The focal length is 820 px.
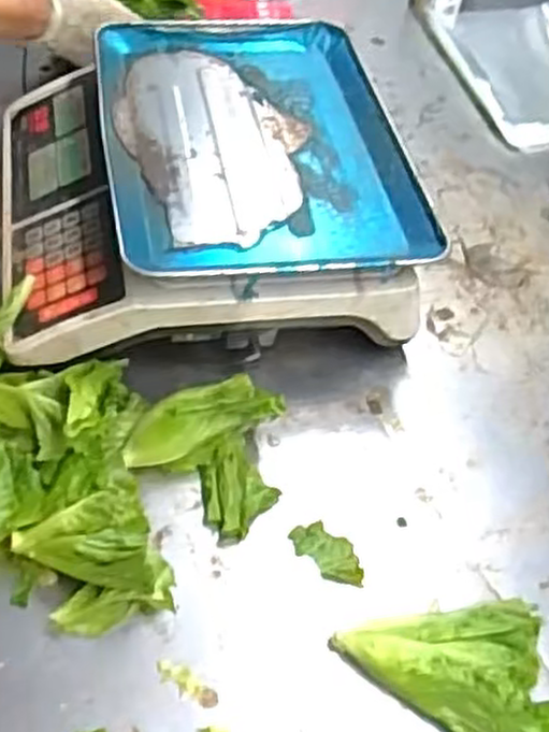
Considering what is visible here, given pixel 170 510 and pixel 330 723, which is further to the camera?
pixel 170 510

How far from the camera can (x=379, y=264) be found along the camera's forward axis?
0.59 metres

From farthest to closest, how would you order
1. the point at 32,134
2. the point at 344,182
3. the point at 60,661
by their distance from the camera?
the point at 32,134 > the point at 344,182 > the point at 60,661

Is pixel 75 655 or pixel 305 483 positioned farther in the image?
pixel 305 483

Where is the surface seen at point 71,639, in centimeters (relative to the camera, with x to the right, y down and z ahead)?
(-12.7, 16.9, 50.2)

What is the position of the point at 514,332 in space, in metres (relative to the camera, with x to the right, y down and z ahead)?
(0.200, -0.029, 0.718)

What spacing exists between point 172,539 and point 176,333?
0.15 m

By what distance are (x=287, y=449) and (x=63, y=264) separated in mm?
221

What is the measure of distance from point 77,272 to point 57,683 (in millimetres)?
290

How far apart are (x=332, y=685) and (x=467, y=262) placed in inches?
16.23

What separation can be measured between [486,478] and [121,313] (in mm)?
291

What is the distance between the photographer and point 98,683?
48.4cm

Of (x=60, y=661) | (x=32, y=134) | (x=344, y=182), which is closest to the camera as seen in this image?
(x=60, y=661)

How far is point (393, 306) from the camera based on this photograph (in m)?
0.63

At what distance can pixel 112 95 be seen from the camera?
696 mm

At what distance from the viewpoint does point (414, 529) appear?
1.918 ft

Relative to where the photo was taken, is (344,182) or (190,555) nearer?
(190,555)

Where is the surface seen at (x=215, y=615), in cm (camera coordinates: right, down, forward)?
(-3.9, 15.8, 52.2)

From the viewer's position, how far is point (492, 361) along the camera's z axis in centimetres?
69.6

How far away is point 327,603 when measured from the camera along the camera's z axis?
0.54 meters

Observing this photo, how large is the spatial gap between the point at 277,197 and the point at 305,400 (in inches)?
6.22

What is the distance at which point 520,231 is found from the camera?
0.80 m

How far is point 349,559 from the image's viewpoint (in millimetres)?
556
